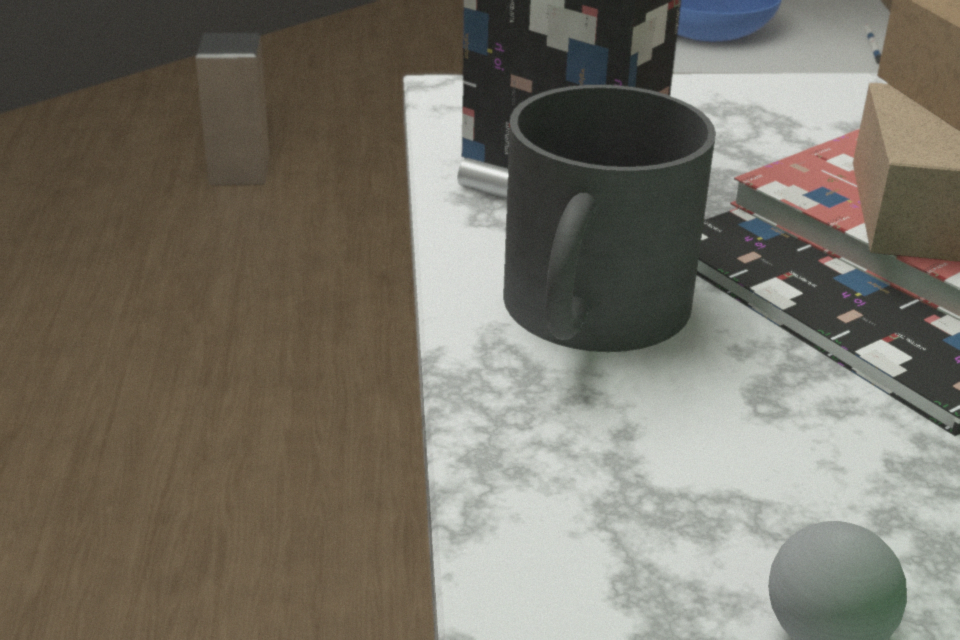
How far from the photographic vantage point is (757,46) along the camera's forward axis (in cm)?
142.0

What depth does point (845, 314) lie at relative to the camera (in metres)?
0.52

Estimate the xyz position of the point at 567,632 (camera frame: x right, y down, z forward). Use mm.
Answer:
(27, 95, 385)

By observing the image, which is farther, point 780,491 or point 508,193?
point 508,193

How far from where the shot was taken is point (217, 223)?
2194 millimetres

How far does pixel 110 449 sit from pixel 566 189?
132.1cm

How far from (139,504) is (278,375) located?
31.4cm

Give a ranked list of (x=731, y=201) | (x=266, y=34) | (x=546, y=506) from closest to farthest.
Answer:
(x=546, y=506) < (x=731, y=201) < (x=266, y=34)

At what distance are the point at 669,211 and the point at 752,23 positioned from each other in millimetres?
974

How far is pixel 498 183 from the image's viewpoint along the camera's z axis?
2.017ft

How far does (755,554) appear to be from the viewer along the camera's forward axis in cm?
41.5

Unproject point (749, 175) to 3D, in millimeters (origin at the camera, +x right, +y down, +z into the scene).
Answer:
(128, -69, 598)

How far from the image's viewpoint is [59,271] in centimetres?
204.7

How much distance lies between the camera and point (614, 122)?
542 mm

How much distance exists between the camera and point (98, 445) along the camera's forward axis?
66.01 inches

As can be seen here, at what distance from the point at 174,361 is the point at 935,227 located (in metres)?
1.47

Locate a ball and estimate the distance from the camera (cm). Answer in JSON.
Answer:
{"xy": [837, 584], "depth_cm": 35.6}

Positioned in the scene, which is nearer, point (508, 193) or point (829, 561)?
point (829, 561)
